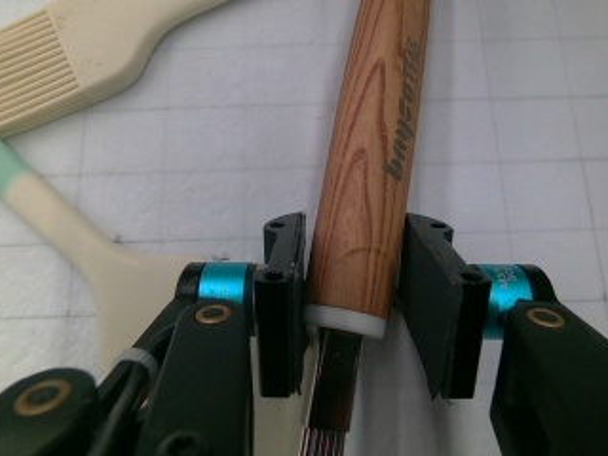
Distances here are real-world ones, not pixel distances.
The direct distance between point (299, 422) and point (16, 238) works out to 9 cm.
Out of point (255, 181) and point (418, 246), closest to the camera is point (418, 246).
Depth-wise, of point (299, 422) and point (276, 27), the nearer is point (299, 422).
